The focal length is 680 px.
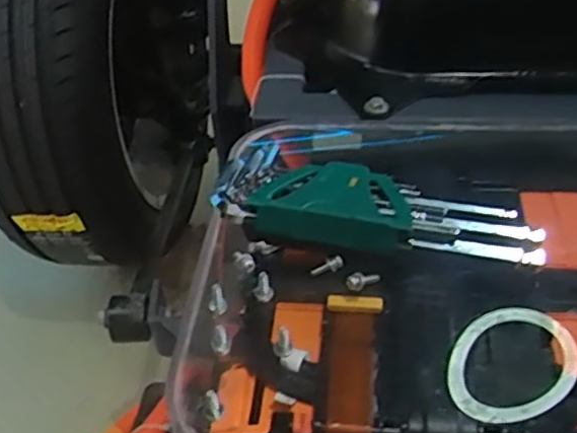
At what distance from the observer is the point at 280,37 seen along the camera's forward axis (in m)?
0.679

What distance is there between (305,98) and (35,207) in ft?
1.443

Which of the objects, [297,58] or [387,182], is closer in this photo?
[387,182]

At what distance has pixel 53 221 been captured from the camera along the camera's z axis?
893mm

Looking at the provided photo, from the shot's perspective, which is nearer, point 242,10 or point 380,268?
point 380,268

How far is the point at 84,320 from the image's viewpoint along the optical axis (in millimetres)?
1146

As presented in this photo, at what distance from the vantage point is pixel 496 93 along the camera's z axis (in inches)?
22.45

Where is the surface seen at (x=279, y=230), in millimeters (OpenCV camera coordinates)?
(-5, 7, 341)

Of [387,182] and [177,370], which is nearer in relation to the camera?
[177,370]

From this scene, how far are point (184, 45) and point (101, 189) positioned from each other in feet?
0.846

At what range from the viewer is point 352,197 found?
34.7 cm

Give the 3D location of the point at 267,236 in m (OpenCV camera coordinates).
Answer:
(-0.011, 0.010, 0.348)

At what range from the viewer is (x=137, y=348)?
3.643 ft

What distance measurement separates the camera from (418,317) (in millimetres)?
325

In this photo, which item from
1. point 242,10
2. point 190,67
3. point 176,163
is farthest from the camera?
point 176,163

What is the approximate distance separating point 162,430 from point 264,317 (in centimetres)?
23.7

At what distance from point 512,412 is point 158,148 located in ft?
3.096

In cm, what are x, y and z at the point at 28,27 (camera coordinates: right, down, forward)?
(-29.5, -21.4, 78.7)

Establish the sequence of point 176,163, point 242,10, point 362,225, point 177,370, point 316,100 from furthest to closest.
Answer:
point 176,163
point 242,10
point 316,100
point 362,225
point 177,370

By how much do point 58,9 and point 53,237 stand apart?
299mm

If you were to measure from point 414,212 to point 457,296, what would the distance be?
0.154ft

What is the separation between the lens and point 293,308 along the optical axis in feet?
1.163

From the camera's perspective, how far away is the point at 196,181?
4.090ft
